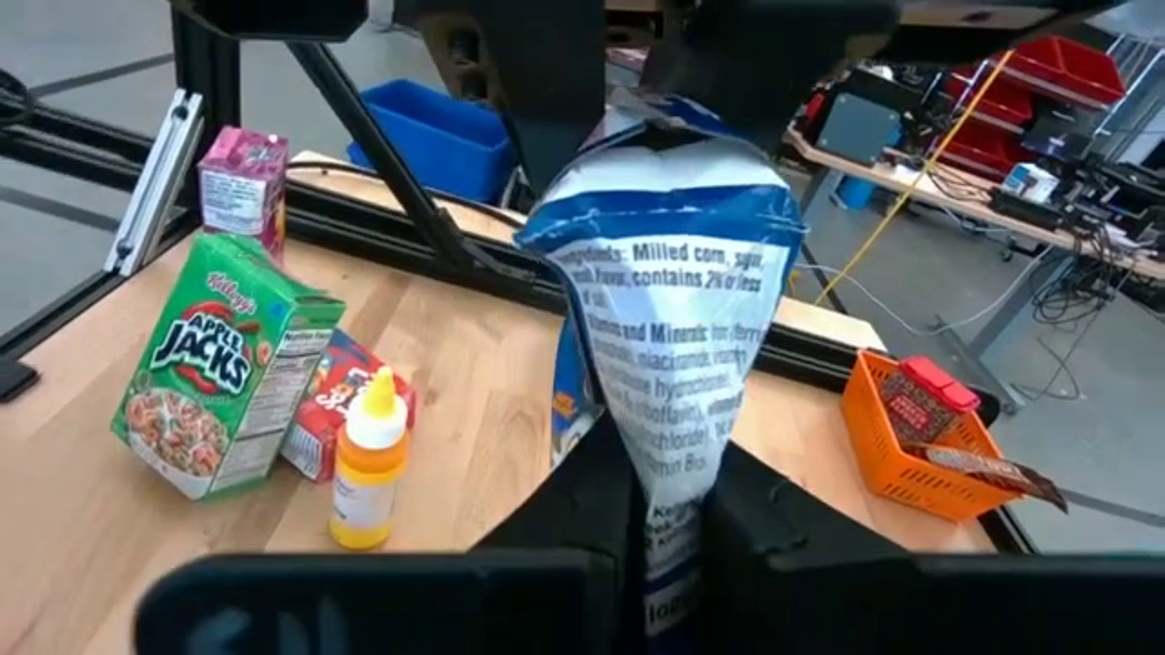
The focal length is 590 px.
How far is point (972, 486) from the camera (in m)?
0.468
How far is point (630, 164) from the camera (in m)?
0.087
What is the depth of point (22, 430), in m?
0.318
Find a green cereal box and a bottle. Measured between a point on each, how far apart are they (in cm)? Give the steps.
Green cereal box: at (222, 366), depth ≈ 29.5 cm
Bottle: at (370, 459), depth ≈ 28.0 cm
Offset in the image plane ≈ 9.1 cm
Depth offset = 29.5 − 28.0 = 1.5 cm
Straight-line distance = √(offset in the image plane² + depth offset²) = √(9.1² + 1.5²) = 9.2 cm
